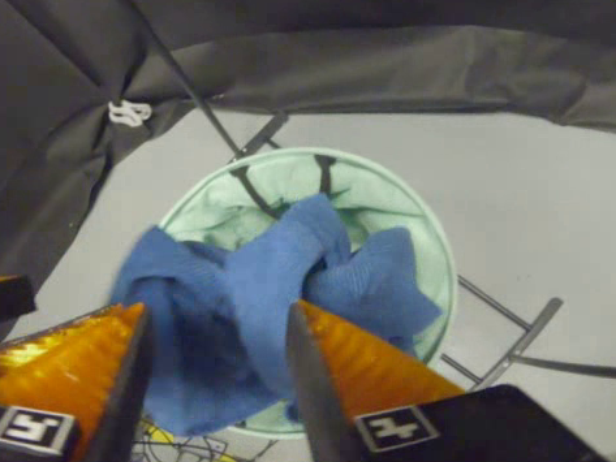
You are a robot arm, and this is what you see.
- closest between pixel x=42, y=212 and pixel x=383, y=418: pixel x=383, y=418
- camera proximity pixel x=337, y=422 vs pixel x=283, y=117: pixel x=337, y=422
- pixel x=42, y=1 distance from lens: 50.7 centimeters
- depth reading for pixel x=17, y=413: 7.0 centimeters
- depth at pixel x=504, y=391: 9.6 centimeters
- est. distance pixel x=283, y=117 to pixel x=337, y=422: 79.4 centimeters
